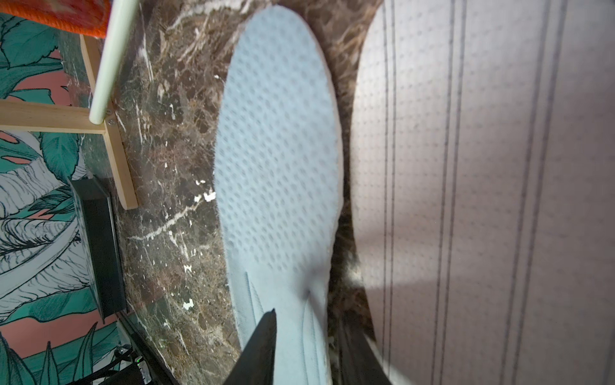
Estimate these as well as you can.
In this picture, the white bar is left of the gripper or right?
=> left
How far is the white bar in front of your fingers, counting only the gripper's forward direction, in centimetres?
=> 17.6
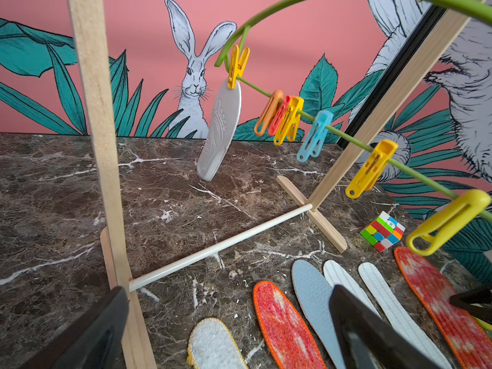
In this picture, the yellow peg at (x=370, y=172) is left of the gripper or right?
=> right
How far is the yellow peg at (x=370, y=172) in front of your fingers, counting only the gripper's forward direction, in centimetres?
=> 11.1
